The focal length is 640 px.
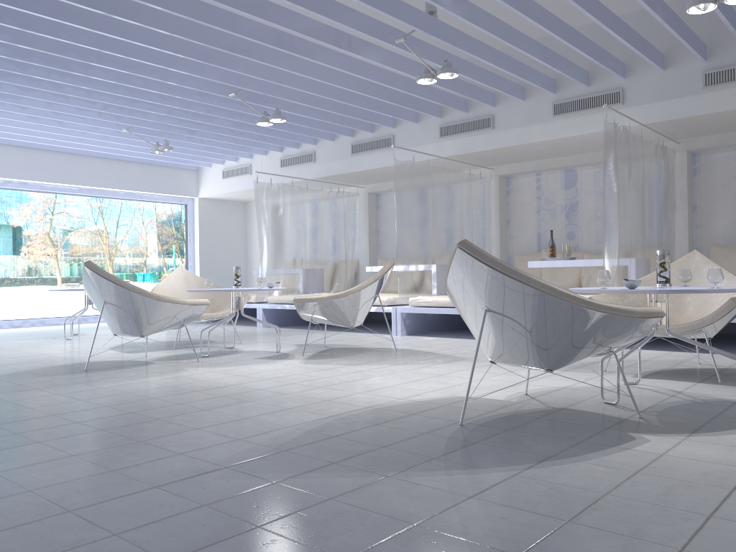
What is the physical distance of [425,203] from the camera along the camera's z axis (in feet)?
23.1

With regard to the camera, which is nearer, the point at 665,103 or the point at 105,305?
the point at 105,305

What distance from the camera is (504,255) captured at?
8.16 meters

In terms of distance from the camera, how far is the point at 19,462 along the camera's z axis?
2.15m

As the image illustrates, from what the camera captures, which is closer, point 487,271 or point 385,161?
point 487,271

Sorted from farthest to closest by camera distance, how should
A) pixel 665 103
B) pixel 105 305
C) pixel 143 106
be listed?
pixel 143 106, pixel 665 103, pixel 105 305

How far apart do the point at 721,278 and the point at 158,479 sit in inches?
97.1

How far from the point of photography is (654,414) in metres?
2.74

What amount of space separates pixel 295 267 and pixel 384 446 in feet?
21.0

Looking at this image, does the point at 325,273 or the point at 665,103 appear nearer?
the point at 665,103

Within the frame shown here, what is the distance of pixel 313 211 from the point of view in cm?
885

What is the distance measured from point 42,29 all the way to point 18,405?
9.90 feet

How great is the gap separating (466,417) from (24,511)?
170 centimetres

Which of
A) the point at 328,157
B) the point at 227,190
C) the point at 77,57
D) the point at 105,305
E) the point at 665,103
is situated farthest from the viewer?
the point at 227,190

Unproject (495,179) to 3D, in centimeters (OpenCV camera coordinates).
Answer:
(162, -123, 811)

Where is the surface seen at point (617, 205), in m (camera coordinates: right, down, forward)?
(2.05, -0.58, 5.22)

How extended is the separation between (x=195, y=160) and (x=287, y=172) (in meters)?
1.64

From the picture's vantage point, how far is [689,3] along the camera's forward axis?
3.93 metres

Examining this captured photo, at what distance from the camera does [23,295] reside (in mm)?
10250

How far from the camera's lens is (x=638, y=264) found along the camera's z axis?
567cm

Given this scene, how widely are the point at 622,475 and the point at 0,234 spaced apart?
10.5 meters

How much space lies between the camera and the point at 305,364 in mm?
4501

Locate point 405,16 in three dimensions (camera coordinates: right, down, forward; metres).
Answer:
(0.27, -1.88, 4.62)
